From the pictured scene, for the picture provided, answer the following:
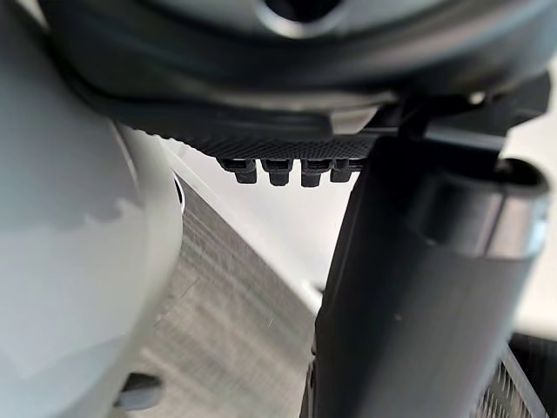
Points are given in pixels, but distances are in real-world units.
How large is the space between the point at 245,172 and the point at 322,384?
83 mm

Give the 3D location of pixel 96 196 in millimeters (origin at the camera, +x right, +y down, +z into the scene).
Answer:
(-59, -8, 78)

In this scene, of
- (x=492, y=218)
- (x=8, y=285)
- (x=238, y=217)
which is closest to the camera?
(x=492, y=218)

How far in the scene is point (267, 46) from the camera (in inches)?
1.64

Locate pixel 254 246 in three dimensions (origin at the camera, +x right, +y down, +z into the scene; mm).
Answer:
(-101, 68, 726)

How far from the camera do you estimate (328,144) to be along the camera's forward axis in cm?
7.1

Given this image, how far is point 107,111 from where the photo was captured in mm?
58

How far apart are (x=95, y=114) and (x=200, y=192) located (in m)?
0.609

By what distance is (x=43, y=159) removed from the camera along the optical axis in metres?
0.064

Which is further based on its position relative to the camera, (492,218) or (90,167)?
(90,167)

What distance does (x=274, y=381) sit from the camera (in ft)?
2.503

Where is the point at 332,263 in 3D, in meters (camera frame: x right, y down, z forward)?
(0.011, 0.010, 0.067)

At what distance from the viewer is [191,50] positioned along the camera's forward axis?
0.043 meters

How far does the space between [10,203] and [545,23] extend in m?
0.111

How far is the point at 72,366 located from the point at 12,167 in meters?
0.067

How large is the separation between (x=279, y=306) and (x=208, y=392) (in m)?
0.282

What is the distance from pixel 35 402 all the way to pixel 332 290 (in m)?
0.101

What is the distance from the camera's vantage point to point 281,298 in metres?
0.787

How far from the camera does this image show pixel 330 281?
67mm

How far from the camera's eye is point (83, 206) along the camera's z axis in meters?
0.076

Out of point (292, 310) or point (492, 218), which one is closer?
point (492, 218)

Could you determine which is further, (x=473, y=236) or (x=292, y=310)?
(x=292, y=310)

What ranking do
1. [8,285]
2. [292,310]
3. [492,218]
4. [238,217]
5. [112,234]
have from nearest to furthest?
[492,218], [8,285], [112,234], [238,217], [292,310]
